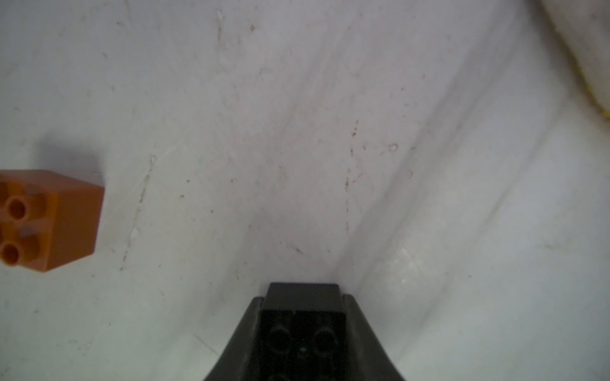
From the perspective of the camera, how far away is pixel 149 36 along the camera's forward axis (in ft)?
0.312

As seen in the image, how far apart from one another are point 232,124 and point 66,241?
8.3 cm

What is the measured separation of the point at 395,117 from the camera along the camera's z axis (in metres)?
0.092

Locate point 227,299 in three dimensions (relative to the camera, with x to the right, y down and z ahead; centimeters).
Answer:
(-3.5, 5.0, 10.1)

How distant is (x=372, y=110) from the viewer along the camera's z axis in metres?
0.092

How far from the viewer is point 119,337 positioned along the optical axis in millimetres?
106

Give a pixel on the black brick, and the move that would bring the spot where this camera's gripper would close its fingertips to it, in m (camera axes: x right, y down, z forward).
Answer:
(302, 318), offset (0.000, -0.005, -0.016)

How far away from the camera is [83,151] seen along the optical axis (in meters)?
0.100

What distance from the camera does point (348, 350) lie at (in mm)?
73

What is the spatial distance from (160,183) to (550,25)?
17.6cm

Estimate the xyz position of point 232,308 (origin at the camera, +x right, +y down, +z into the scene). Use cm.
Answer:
(-3.3, 5.4, 10.2)

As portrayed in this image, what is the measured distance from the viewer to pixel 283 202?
0.097 m

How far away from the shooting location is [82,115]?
99mm

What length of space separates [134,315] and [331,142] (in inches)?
4.81

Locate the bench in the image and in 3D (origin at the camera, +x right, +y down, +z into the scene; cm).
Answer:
[329,132], at (1.3, -2.2, 9.4)

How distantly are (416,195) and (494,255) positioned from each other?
0.137 ft
